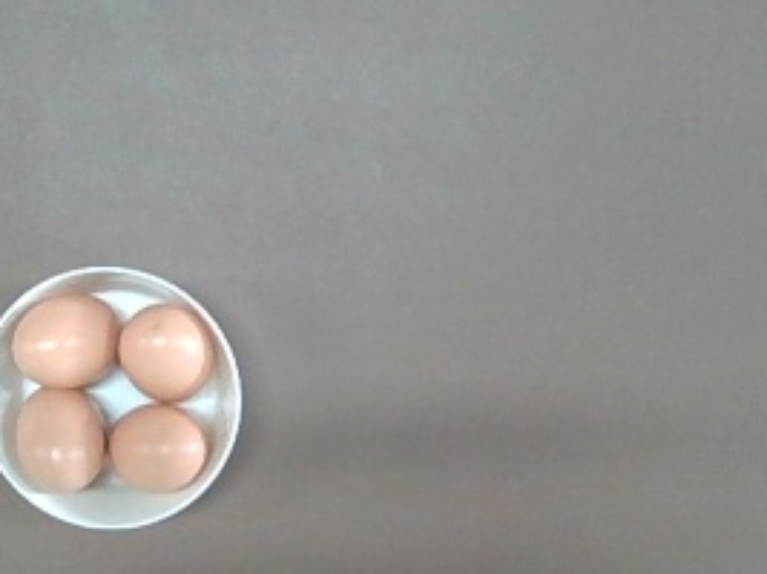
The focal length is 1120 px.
Input: Measured side to side, is the topmost egg located at 64,345 larger than 2.8 centimetres? True or false?
Output: True
Input: Tell me how far into the scene the topmost egg located at 64,345 sits, measured from the camera. Report lengths in centimetres.
Output: Approximately 49.3 centimetres
